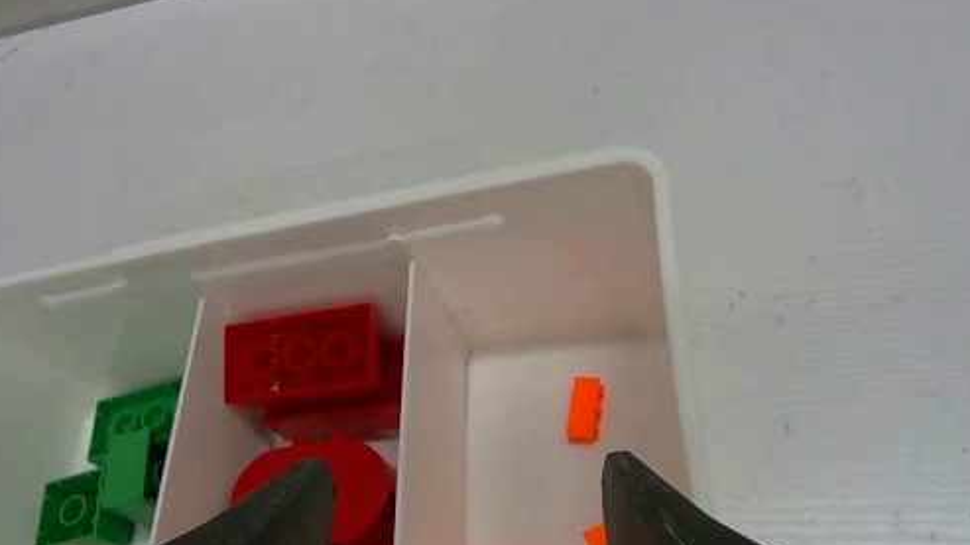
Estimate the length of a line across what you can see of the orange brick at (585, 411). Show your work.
Real size: about 2.5 cm
Edges: (582, 441), (590, 376)
Size in the image = sqrt((590 - 582)^2 + (441 - 376)^2) = 65 px
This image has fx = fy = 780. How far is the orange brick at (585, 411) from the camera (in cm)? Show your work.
Depth = focal length * real size / size in the image = 780 * 2.5 / 65 = 30.0 cm
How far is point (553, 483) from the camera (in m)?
0.288
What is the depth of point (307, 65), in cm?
45.5
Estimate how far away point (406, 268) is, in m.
0.278
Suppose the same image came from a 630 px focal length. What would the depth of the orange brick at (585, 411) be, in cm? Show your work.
Depth = focal length * real size / size in the image = 630 * 2.5 / 65 = 24.2 cm
